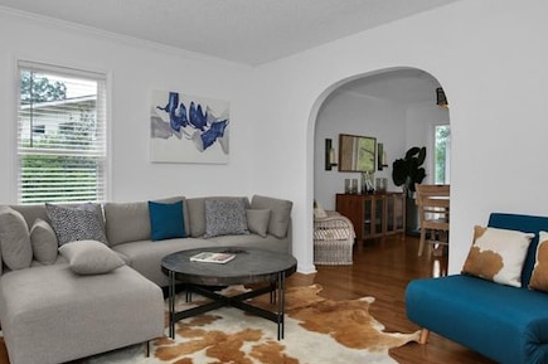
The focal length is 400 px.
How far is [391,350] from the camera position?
2.86 metres

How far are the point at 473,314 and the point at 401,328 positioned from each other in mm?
866

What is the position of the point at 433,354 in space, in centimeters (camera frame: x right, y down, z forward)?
(105, 114, 284)

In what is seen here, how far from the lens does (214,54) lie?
16.6 ft

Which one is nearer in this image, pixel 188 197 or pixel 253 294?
pixel 253 294

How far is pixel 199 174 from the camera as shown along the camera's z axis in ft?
16.9

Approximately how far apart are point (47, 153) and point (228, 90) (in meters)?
2.47

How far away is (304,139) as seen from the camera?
5004 millimetres

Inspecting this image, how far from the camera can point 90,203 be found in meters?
3.91

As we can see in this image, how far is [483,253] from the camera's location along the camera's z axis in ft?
9.75

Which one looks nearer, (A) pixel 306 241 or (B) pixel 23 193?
(B) pixel 23 193

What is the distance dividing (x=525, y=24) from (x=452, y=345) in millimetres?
2460

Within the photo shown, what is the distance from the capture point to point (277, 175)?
17.5 feet

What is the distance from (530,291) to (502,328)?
0.52m

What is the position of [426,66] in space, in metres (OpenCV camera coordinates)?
(1.39, -1.07, 3.83)

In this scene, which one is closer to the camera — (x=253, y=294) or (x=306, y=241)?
(x=253, y=294)

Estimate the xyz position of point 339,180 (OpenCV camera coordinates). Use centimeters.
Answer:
(114, -3, 737)

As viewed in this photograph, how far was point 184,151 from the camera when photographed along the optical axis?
493cm

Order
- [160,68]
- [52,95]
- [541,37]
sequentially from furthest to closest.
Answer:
[160,68]
[52,95]
[541,37]

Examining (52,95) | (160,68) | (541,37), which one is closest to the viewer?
(541,37)

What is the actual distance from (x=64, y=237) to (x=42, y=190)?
0.77m

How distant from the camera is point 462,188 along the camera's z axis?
3.66 m

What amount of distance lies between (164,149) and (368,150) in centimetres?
438
